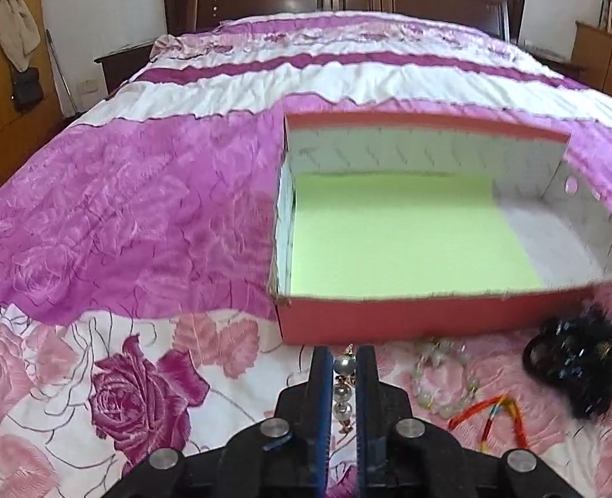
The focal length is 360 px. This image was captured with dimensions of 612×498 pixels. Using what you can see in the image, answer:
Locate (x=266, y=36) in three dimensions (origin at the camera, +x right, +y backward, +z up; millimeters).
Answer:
(-170, -1200, 816)

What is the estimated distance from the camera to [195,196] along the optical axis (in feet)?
1.07

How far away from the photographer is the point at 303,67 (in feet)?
2.38

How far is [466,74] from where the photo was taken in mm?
725

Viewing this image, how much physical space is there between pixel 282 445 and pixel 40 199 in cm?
44.4

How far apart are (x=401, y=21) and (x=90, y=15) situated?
1771 millimetres

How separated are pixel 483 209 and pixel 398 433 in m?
0.29

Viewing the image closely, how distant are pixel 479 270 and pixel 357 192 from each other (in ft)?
0.42

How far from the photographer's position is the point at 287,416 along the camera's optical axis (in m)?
0.08

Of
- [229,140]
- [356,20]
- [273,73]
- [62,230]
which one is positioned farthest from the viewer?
[356,20]

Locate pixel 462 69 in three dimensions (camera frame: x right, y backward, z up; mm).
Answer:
(394, -785, 478)

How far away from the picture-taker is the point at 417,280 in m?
0.25

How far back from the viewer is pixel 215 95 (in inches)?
24.10

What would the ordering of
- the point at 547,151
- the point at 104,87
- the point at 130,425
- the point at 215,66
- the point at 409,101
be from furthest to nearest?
the point at 104,87 → the point at 215,66 → the point at 409,101 → the point at 547,151 → the point at 130,425

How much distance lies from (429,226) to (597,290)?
151 mm

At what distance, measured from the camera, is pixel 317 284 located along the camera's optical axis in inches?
9.90

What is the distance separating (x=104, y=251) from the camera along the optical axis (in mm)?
281

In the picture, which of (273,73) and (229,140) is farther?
(273,73)

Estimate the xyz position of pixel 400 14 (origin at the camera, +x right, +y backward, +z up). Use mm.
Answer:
(451, -1522, 1228)

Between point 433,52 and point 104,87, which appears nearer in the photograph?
point 433,52

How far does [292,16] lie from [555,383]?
1604 millimetres

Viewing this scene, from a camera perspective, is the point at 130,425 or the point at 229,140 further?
the point at 229,140

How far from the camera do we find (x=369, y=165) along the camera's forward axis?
0.31 meters
